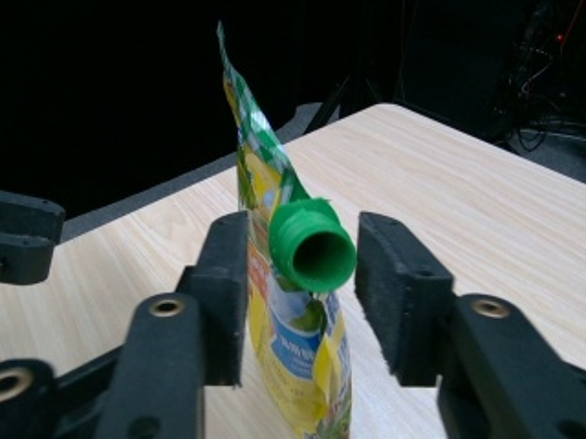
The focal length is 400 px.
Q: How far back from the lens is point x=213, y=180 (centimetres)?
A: approximately 42.7 cm
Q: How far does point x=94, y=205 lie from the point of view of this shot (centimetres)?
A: approximately 118.2 cm
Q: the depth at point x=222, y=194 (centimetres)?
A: approximately 40.8 cm
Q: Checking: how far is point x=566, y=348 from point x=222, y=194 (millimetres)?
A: approximately 310 mm
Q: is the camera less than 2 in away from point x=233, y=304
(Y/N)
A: N
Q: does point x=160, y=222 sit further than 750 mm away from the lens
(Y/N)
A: N
